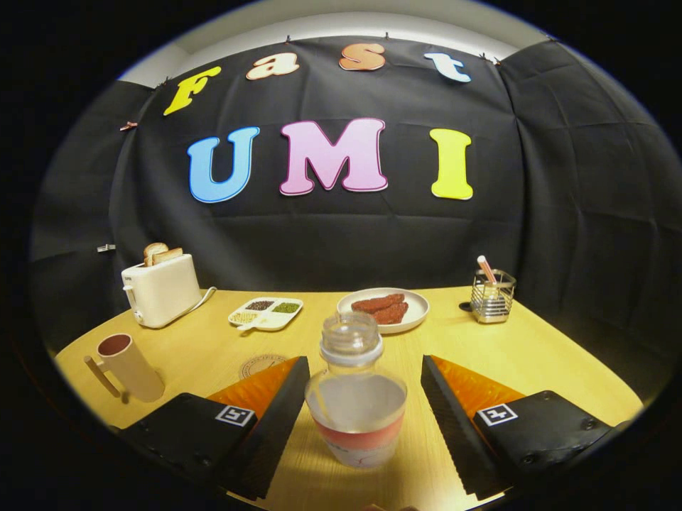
<question>depth of point (503, 355)</question>
<answer>10.3 inches</answer>
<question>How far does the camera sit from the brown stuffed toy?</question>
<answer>no brown stuffed toy in view</answer>
<question>If you measured from the camera, would the bottle or point (258, 309) be closer?</question>
<answer>the bottle</answer>
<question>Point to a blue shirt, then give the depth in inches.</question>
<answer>no blue shirt in this image</answer>
